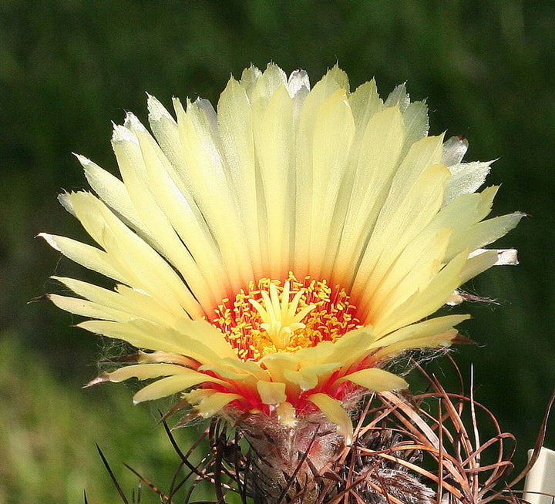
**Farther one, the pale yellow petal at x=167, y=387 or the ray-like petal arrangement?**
The ray-like petal arrangement.

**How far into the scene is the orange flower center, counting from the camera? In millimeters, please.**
~225 mm.

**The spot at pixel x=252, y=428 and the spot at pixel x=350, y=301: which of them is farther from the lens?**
The spot at pixel x=350, y=301.

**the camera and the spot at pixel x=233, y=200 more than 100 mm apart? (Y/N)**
Y.

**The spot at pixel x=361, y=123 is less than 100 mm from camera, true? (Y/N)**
N.

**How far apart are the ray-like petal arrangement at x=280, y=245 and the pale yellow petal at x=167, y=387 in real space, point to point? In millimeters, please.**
~46 mm.

